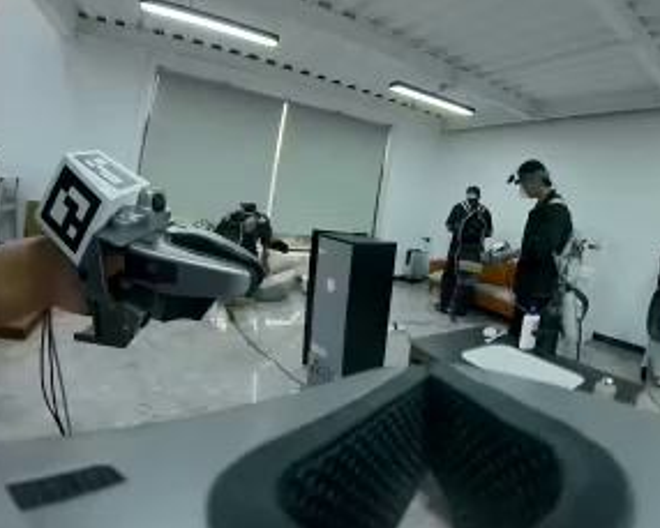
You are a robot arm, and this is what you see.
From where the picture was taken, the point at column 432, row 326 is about 3.625 metres away.
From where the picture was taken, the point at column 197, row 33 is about 3.478 metres away.
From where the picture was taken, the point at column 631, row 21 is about 1.344 metres away.
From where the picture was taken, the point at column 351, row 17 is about 2.517 metres away.
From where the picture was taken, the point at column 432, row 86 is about 3.888 metres away.
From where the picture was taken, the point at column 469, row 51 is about 2.665 metres away.
